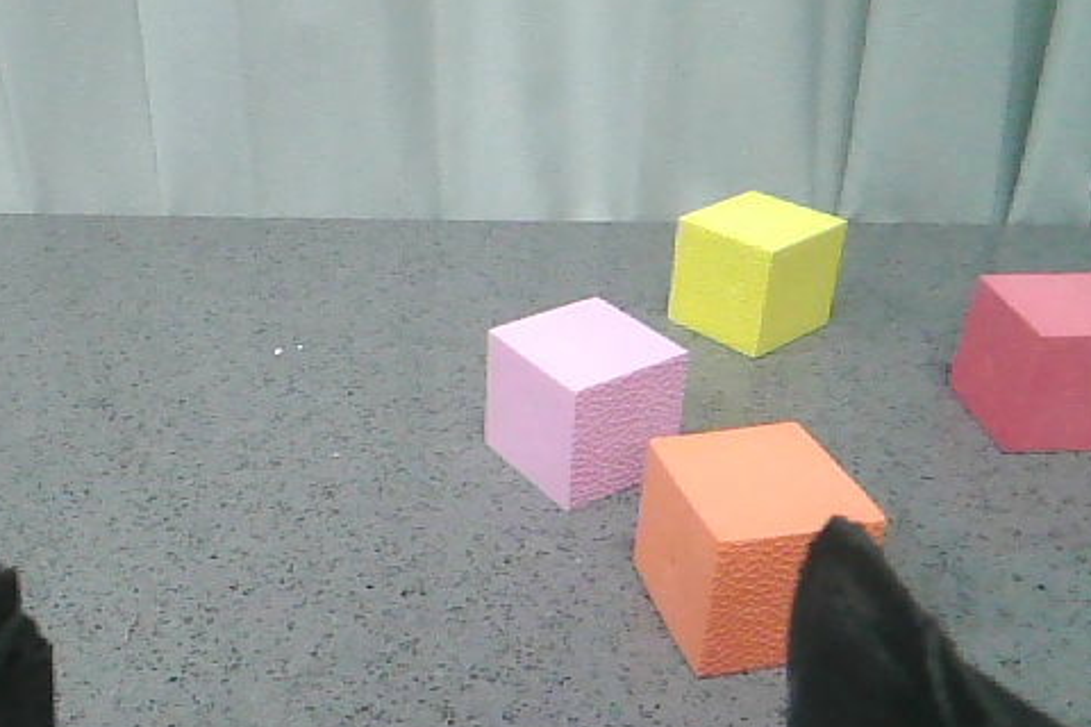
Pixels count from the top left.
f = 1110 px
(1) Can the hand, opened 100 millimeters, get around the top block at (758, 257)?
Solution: yes
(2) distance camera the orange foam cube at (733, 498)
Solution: 371 millimeters
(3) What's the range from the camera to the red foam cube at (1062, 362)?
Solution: 476 millimeters
